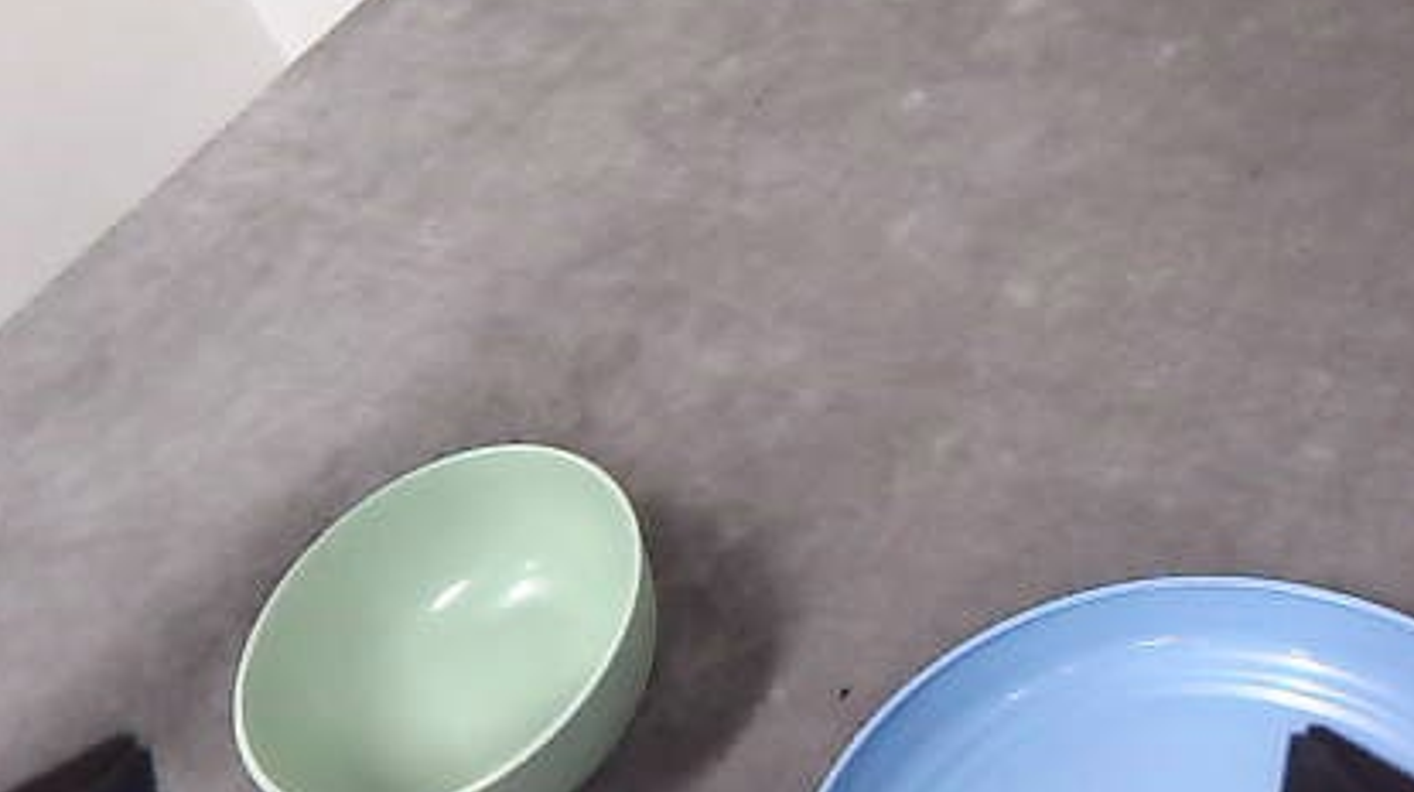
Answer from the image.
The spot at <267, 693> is 4 cm above the table.
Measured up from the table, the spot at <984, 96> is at 0 cm.
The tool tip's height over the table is 27 cm.
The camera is 37 cm above the table.
